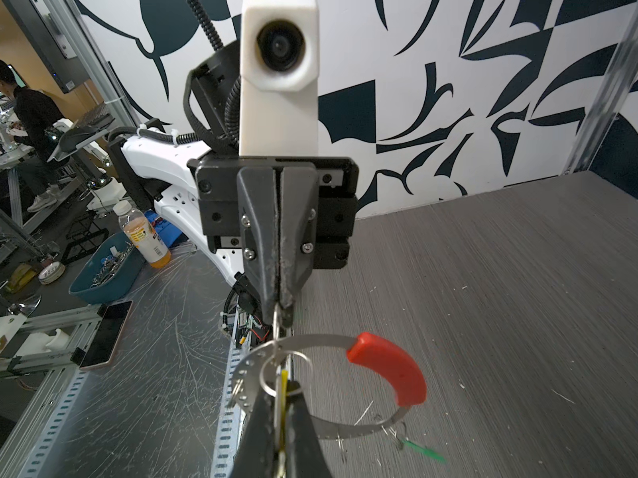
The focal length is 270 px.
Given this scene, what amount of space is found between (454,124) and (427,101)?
3.67 inches

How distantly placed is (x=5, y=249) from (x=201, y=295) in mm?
3141

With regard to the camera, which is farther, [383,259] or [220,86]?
[383,259]

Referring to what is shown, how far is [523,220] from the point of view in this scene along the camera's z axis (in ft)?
2.129

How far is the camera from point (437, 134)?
69.5 centimetres

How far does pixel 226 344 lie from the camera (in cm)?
52.5

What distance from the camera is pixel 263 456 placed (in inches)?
2.46

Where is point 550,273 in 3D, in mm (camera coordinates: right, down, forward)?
(408, 58, 552)

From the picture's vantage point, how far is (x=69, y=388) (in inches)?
19.60

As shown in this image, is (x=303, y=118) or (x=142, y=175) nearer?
(x=303, y=118)

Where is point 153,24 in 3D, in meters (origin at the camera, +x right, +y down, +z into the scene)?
(-0.319, -0.388, 0.476)

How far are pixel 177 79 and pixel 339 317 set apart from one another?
1.901 feet

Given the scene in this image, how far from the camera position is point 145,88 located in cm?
53.9

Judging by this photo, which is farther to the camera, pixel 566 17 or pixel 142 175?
pixel 566 17

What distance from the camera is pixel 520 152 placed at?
29.49 inches

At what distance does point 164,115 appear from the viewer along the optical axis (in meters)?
0.577

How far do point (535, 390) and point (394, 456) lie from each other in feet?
0.711
